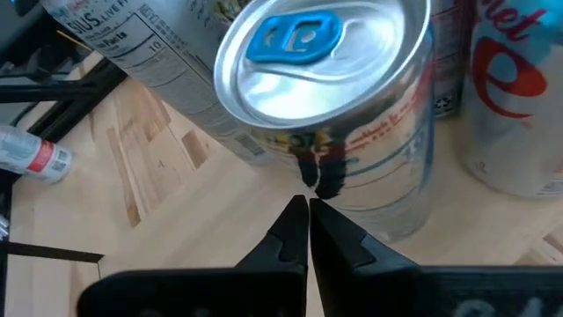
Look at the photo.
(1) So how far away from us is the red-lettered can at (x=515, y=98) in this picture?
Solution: About 9.1 centimetres.
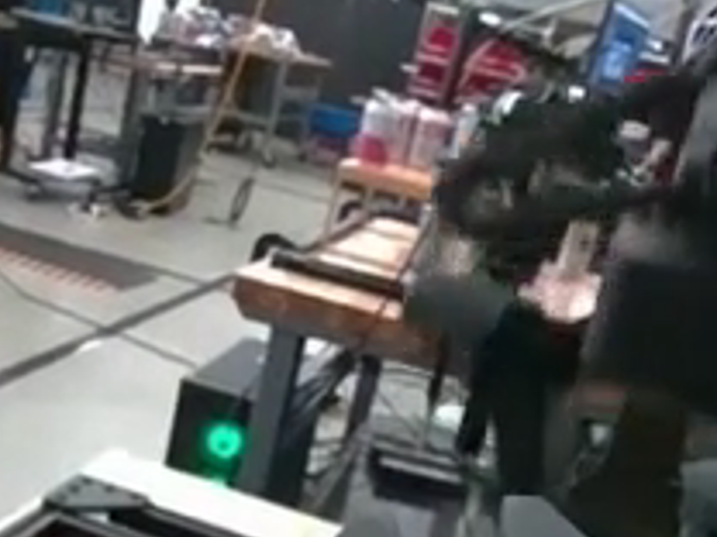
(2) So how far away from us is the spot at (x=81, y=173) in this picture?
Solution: About 581.3 centimetres.
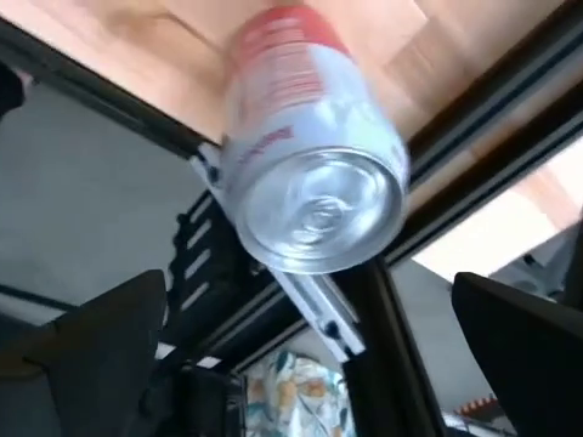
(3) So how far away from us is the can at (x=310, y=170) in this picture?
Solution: About 11.7 centimetres.
